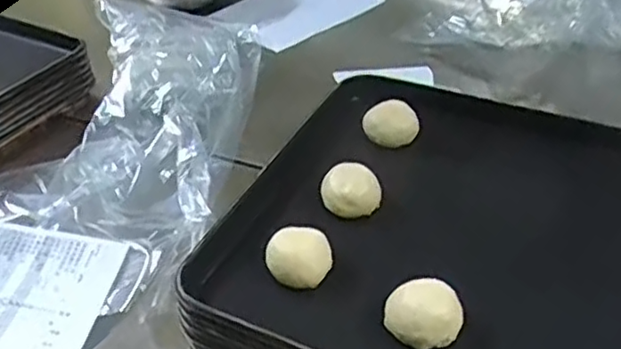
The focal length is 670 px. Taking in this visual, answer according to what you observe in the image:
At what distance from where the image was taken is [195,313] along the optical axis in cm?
54.8

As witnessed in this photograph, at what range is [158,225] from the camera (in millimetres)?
724

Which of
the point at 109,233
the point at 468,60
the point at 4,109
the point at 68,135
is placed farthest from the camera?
the point at 468,60

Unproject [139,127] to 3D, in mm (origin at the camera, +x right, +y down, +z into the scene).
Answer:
(-225, -62, 873)

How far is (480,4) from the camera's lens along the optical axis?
118.1 centimetres

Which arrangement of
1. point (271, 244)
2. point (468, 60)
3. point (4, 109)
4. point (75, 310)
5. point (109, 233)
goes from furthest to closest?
point (468, 60), point (4, 109), point (109, 233), point (75, 310), point (271, 244)

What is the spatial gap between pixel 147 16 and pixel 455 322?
74.3 centimetres

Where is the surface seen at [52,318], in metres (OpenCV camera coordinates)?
(-0.251, 0.140, 0.647)

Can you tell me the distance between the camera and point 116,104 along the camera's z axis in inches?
33.48

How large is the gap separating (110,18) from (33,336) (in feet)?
1.80

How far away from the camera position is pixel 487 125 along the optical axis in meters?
0.75

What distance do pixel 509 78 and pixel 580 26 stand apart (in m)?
0.13

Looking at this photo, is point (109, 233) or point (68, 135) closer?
point (109, 233)

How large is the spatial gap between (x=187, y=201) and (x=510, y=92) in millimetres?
532

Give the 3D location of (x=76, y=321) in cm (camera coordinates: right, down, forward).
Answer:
(-22.6, 14.2, 64.2)

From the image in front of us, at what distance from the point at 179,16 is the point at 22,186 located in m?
0.39

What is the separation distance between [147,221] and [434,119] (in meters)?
0.34

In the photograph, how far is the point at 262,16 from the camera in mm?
1128

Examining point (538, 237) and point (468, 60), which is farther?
point (468, 60)

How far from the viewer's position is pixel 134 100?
88.8cm

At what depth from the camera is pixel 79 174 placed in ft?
2.50

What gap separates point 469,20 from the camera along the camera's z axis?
1125 mm

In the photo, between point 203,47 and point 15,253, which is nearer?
point 15,253
